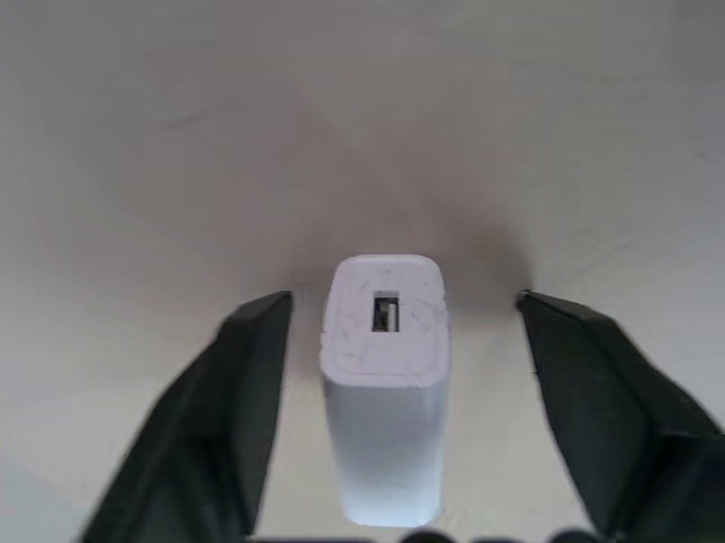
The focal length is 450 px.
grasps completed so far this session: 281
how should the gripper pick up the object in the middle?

gently squeeze it by its sides

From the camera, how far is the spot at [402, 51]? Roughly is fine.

about 8 centimeters

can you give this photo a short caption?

gripper reaching for a small block

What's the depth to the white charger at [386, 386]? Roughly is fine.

about 8 centimeters

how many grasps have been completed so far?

281 grasps

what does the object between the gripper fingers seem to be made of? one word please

plastic

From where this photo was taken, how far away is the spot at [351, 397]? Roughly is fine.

about 8 centimeters

